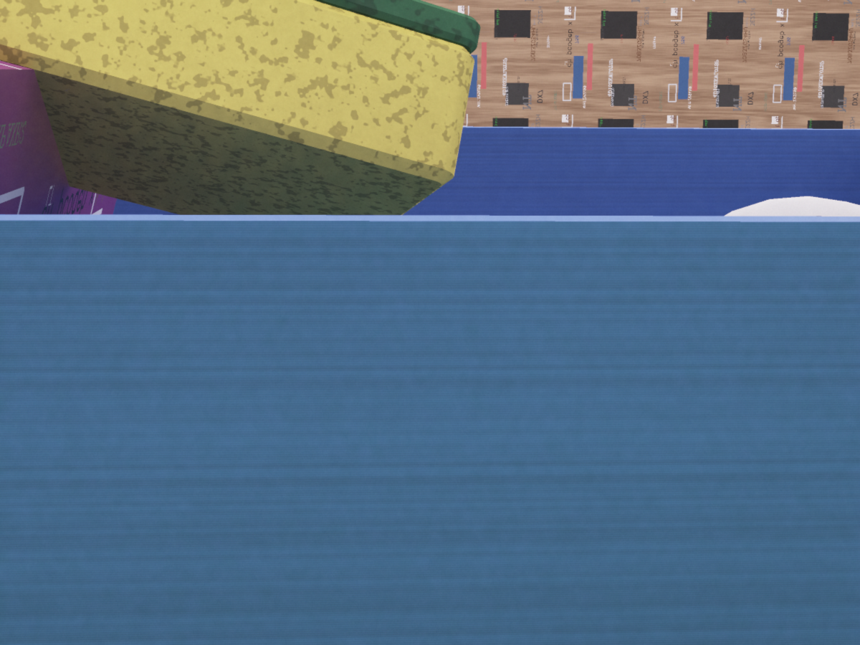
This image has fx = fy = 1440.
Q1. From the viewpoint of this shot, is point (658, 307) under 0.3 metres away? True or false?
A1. true

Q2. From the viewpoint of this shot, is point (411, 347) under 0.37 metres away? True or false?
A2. true

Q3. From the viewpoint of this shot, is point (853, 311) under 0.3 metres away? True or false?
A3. true

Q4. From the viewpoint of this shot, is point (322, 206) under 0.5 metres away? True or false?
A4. true

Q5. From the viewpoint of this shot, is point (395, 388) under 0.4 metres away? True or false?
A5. true

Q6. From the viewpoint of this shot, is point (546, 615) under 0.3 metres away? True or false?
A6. true

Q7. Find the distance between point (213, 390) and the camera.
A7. 0.168 metres

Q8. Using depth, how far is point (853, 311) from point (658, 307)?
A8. 0.024 metres

